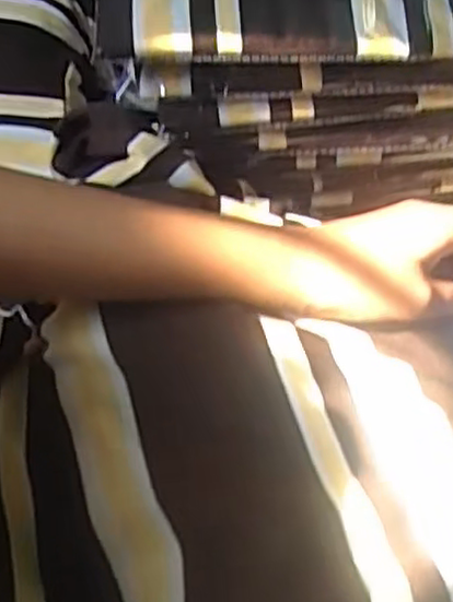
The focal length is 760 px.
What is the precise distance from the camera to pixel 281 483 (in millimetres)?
289

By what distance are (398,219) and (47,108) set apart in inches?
8.96

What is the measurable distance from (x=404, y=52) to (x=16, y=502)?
0.976ft

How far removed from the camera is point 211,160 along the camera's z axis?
1.530 feet

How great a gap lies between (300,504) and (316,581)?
0.097 feet

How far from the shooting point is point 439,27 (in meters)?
0.415

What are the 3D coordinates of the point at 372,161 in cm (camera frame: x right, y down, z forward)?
(9.3, -8.8, 47.8)

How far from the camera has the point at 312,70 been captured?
0.419m

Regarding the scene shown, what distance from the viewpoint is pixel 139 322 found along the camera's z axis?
331 millimetres

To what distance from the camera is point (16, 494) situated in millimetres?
333

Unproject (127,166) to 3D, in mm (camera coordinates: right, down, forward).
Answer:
(-49, -67, 391)

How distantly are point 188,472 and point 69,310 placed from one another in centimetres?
9.0

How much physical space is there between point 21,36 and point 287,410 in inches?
12.39

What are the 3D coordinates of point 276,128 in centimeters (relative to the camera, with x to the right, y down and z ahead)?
(3.0, -10.2, 45.2)

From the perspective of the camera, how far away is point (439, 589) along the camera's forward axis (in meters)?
0.254

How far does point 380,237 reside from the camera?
326 mm

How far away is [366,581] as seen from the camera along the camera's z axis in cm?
25.8

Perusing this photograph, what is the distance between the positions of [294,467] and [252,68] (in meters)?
0.228

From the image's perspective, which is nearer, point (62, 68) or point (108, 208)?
point (108, 208)
